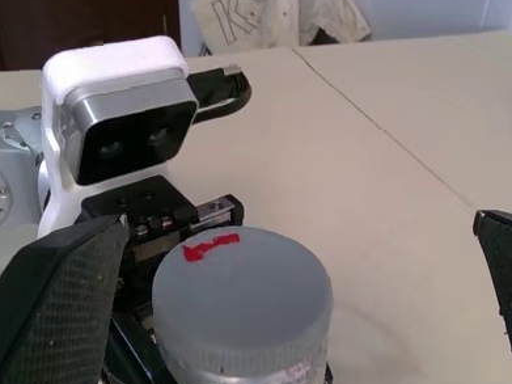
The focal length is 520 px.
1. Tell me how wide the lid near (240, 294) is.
It measures about 48 mm.
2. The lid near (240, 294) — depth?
Somewhere near 140 mm.
